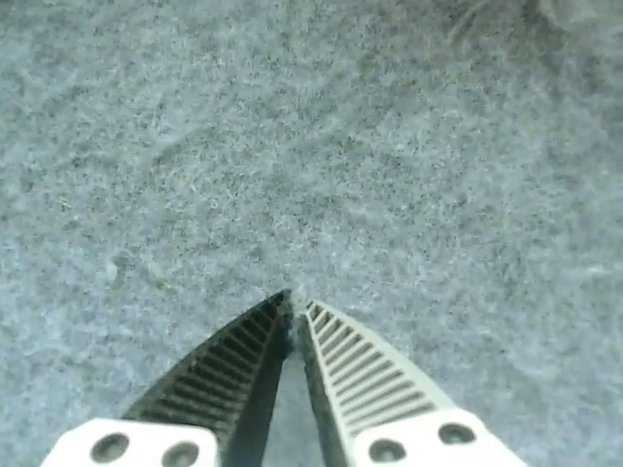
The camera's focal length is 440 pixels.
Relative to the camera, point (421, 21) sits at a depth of 142 millimeters.
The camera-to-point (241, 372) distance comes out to 98 millimeters.
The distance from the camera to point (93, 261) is 138 millimeters.
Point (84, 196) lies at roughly 141 millimeters from the camera.
